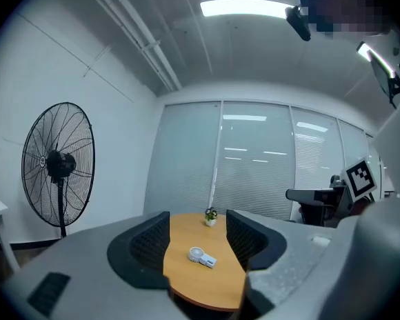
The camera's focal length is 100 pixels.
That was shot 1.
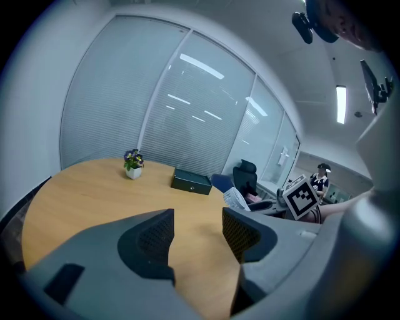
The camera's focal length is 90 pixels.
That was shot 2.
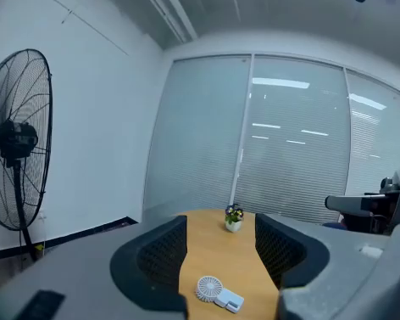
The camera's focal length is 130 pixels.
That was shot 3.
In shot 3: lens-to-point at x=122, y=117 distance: 1.41 m
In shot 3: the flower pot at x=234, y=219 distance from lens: 0.65 m
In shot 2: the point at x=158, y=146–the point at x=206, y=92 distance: 0.81 m
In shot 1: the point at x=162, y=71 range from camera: 1.45 m
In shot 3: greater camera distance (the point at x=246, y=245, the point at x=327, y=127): The point at x=327, y=127
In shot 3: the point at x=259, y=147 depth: 1.12 m
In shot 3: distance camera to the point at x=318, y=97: 0.86 m
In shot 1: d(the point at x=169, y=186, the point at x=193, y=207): 0.49 m
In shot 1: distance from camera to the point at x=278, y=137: 1.26 m
